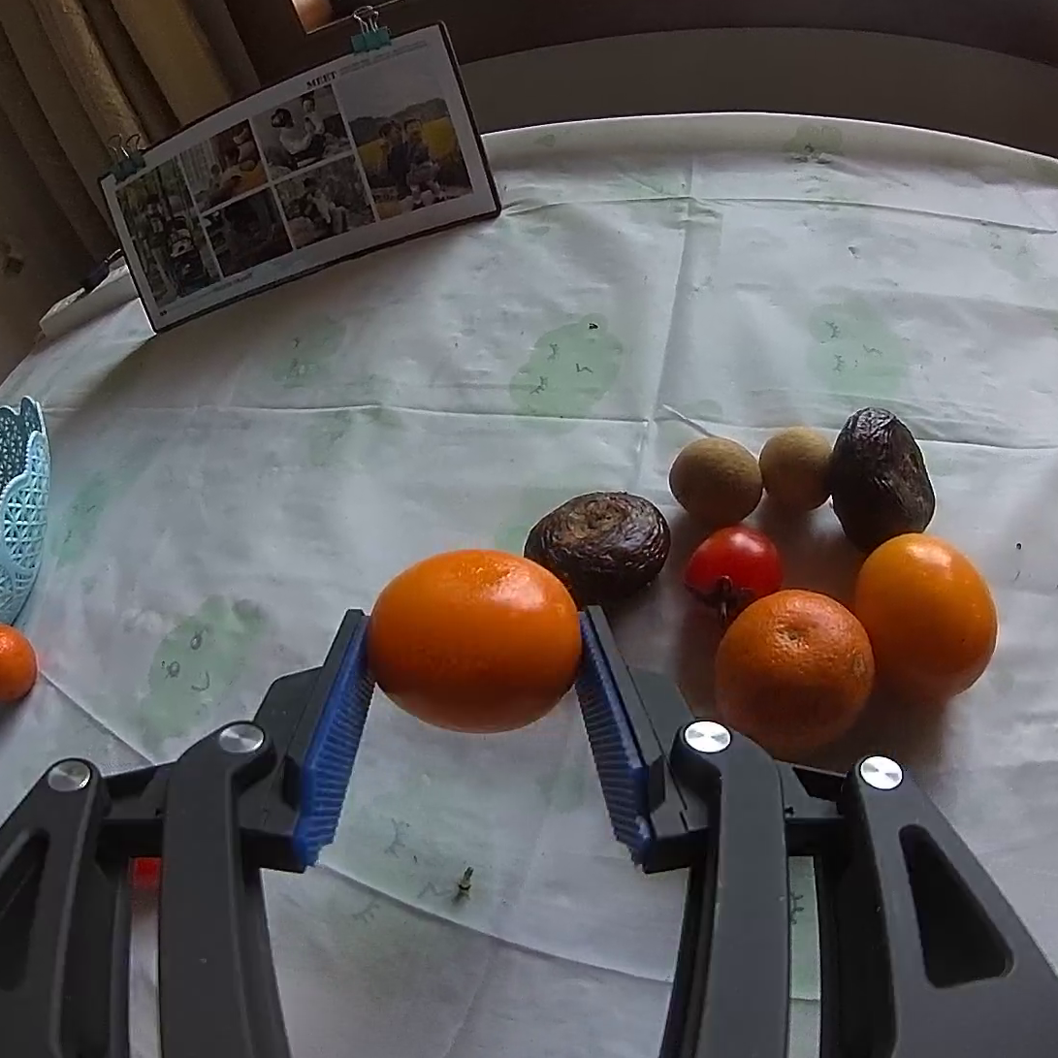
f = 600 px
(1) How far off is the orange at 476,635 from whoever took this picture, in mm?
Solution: Around 101 millimeters
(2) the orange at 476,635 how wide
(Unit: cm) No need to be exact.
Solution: Around 4 centimeters
